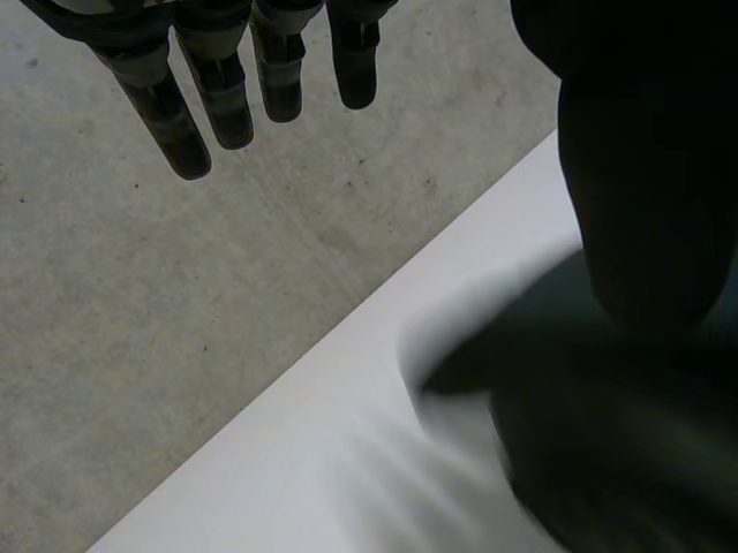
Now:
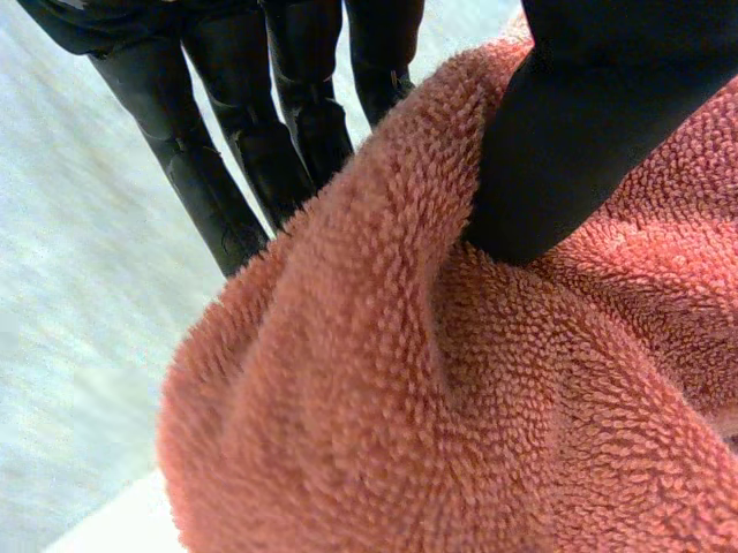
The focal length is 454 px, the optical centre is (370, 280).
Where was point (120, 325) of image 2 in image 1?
[264, 230]
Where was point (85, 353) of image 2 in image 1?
[243, 256]
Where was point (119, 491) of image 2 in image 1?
[288, 364]
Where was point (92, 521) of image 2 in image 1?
[274, 386]
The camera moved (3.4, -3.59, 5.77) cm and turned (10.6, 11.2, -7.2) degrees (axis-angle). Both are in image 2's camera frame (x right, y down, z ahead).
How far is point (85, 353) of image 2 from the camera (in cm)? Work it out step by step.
Same point in image 1: (243, 256)
Lens distortion: small
Corrected for the turn = (243, 256) rotated by (-10.6, -11.2, 7.2) degrees = (139, 319)
Disparity in x = 139 - 85 = 54 px
Pixels from centre = 139 - 370 = -231 px
Depth = (focal length * move right - pixels from centre * move ahead) / disparity = (454 * 3.4 - (-231) * 5.77) / 54 = (1543.6 - (-1332.87)) / 54 = 2876.47 / 54 = 53.3 cm
